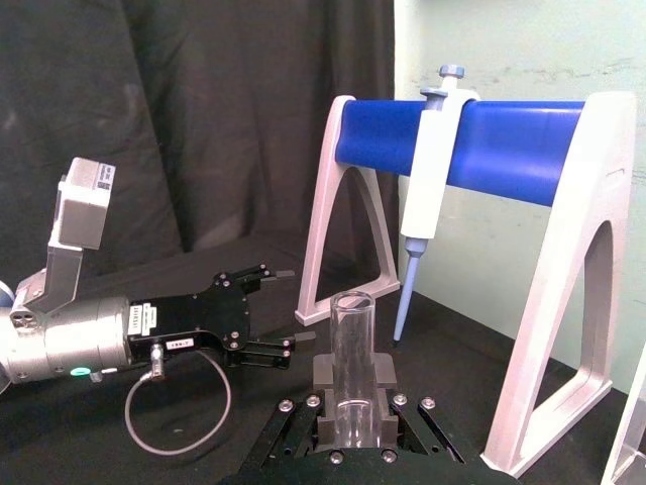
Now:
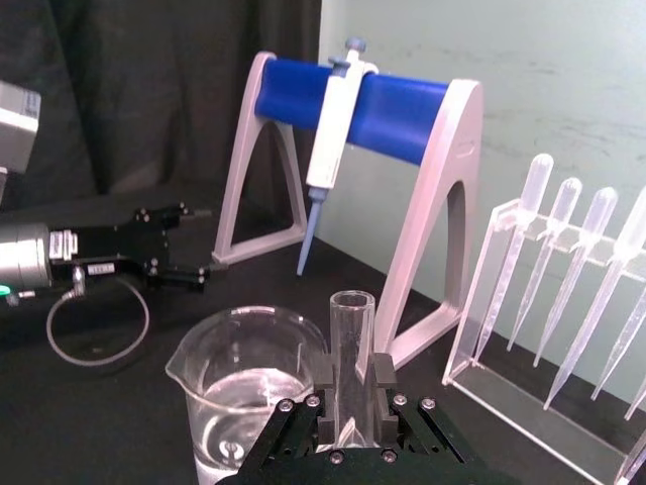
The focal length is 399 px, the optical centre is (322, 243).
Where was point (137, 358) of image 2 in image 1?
[219, 440]
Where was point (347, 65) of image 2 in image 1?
[444, 94]
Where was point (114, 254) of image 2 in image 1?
[193, 327]
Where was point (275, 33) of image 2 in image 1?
[348, 76]
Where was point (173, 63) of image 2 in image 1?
[250, 118]
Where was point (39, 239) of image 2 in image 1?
[118, 315]
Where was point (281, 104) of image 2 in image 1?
[364, 148]
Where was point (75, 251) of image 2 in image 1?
[153, 325]
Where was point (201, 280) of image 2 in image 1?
[286, 353]
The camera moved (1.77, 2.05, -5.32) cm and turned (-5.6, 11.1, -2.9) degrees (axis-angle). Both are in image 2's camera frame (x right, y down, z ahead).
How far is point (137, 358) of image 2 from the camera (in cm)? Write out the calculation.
In image 1: (219, 440)
Lens distortion: small
With the camera's turn undone = (219, 440) rotated by (5.6, -11.1, 2.9) degrees = (128, 398)
Disparity in y = 398 - 358 = 40 px
Pixels from centre = 398 - 243 = 155 px
Depth = (focal length * move down - pixels from centre * move ahead) / disparity = (399 * 2.05 - 155 * (-5.32)) / 40 = (817.95 - (-824.6)) / 40 = 1642.55 / 40 = 41.1 cm
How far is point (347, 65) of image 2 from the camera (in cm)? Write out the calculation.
In image 1: (444, 94)
Lens distortion: small
With the camera's turn undone = (444, 94) rotated by (5.6, -11.1, 2.9) degrees = (375, 60)
Disparity in x = 375 - 347 = 28 px
Pixels from centre = 375 - 322 = 53 px
Depth = (focal length * move right - pixels from centre * move ahead) / disparity = (399 * 1.77 - 53 * (-5.32)) / 28 = (706.23 - (-281.96)) / 28 = 988.19 / 28 = 35.3 cm
